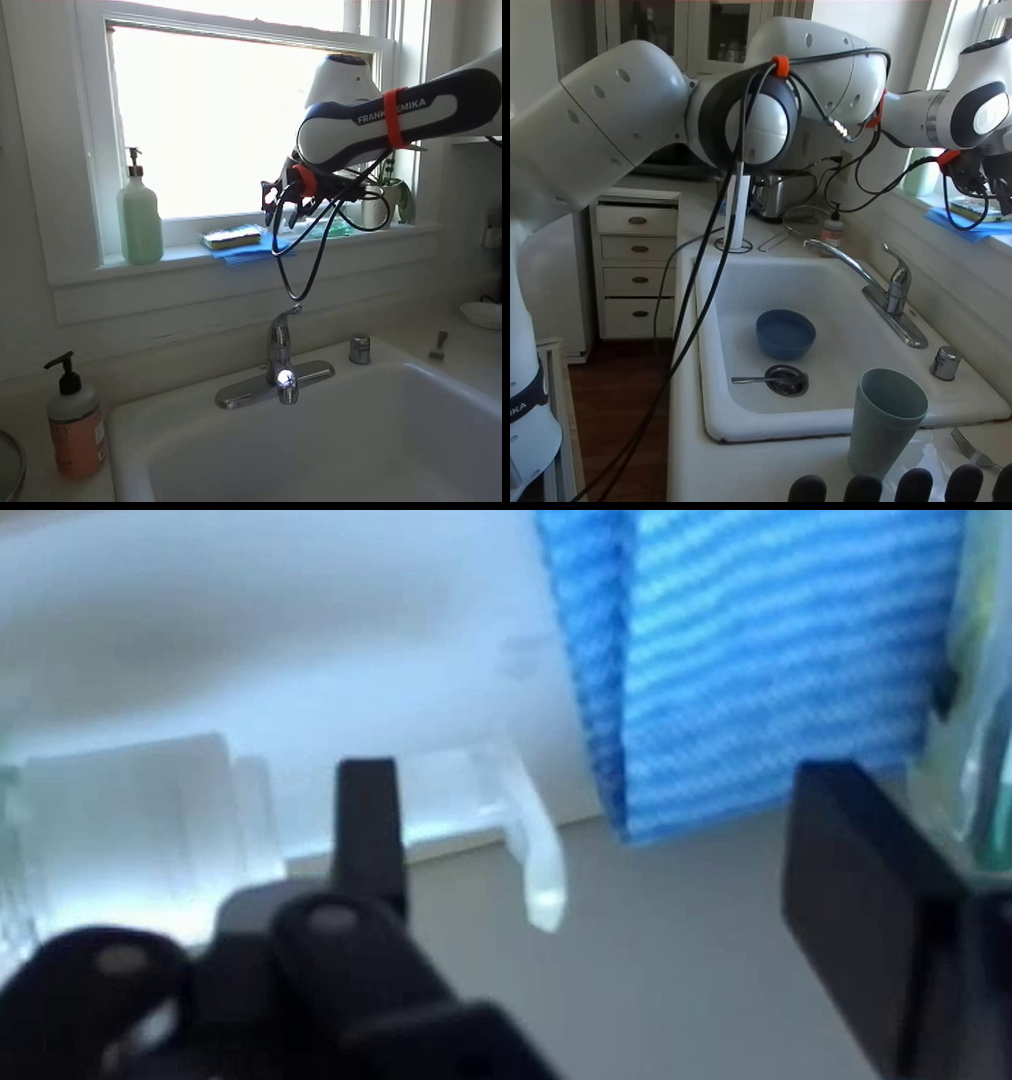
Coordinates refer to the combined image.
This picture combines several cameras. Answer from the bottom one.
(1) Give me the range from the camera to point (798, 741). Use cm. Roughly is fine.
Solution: The camera is 20cm from point (798, 741).
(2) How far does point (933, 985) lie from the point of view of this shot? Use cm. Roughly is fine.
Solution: It's about 14cm away.
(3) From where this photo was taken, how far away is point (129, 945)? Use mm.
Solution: Looks like 116mm.
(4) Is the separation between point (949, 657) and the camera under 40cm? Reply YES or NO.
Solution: YES
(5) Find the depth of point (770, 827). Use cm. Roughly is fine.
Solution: Around 23cm.
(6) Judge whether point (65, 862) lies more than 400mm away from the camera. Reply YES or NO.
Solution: NO
